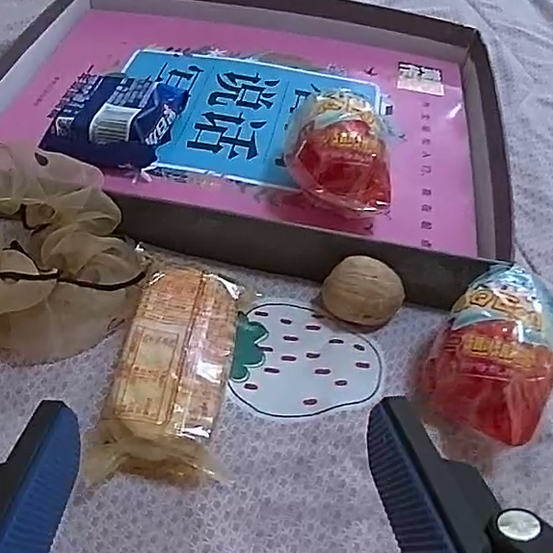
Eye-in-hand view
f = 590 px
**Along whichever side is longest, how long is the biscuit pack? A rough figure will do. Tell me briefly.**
Estimated 0.08 meters.

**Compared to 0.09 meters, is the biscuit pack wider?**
no

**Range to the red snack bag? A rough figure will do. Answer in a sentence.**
It's 0.20 meters away.

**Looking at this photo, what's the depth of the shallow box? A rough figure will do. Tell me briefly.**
0.31 meters or so.

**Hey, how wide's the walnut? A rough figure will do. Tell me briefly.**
Somewhere near 0.03 meters.

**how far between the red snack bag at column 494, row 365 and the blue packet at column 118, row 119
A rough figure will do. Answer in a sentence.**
My estimate is 0.21 meters.

